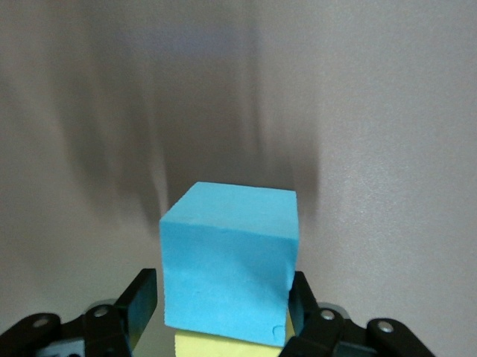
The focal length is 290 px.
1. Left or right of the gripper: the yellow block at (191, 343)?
left
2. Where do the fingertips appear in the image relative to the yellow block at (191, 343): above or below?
above
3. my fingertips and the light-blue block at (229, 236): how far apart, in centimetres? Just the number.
5.8
